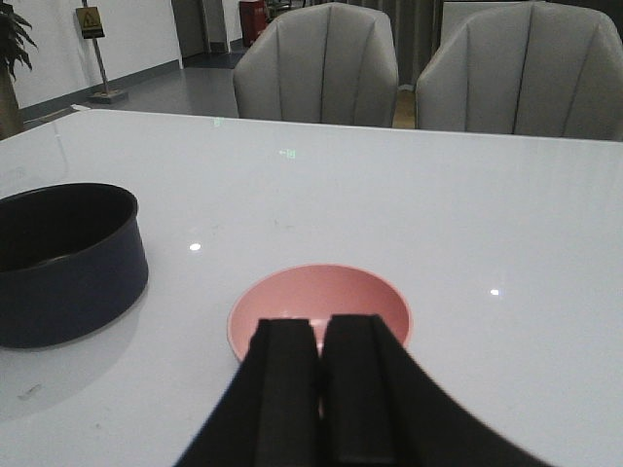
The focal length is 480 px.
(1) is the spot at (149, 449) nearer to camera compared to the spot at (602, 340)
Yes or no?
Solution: Yes.
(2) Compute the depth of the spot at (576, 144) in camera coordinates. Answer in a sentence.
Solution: Relative to the camera, the spot at (576, 144) sits at a depth of 77.7 centimetres.
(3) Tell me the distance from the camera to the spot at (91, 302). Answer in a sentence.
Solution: The spot at (91, 302) lies at roughly 41.4 centimetres from the camera.
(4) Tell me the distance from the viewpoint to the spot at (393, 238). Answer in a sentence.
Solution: In camera coordinates, the spot at (393, 238) has a depth of 55.1 centimetres.
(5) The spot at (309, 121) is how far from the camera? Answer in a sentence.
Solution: In camera coordinates, the spot at (309, 121) has a depth of 142.6 centimetres.
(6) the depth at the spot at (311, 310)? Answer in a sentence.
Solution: In this image, the depth of the spot at (311, 310) is roughly 41.2 centimetres.
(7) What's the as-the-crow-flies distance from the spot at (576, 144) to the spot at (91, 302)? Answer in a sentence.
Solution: From the spot at (576, 144) to the spot at (91, 302) it is 74.1 centimetres.
